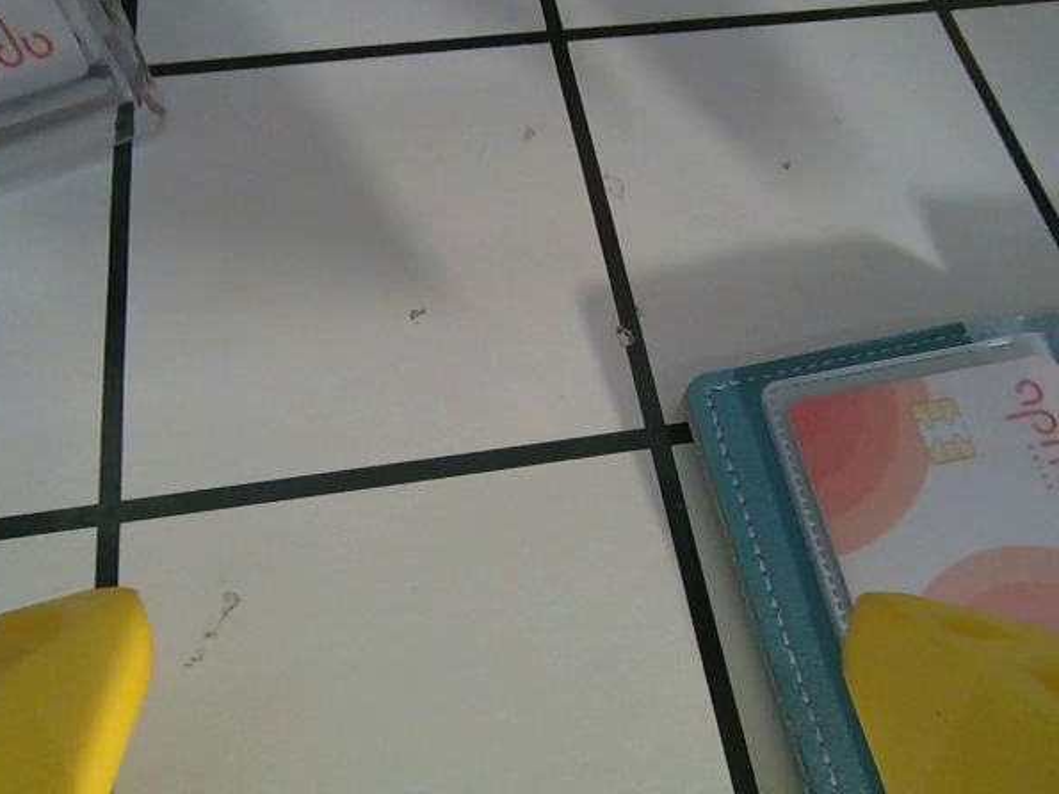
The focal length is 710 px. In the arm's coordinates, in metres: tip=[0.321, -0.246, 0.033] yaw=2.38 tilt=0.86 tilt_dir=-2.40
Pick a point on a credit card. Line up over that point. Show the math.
Credit card: pixel (935, 458)
Spot straight below the gripper: (483, 635)
Offset right in the image ≈ 0.080 m
Offset up in the image ≈ 0.029 m
Image right, in the arm's axes = (cos(yaw), sin(yaw)) = (cos(2.38), sin(2.38)) = (-0.724, 0.690)
Image up, in the arm's axes = (-sin(yaw), cos(yaw)) = (-0.690, -0.724)
Move = offset right * image right + offset up * image up = 0.080 * (-0.724, 0.690) + 0.029 * (-0.690, -0.724) = (-0.078, 0.034) m
New position = tip + move = (0.321, -0.246) + (-0.078, 0.034) = (0.243, -0.212) m
Length of the move = sqrt((-0.078)^2 + 0.034^2) = 0.085 m
Lined up to begin with (within 0.02 m)? 0.085 >= 0.02, so no
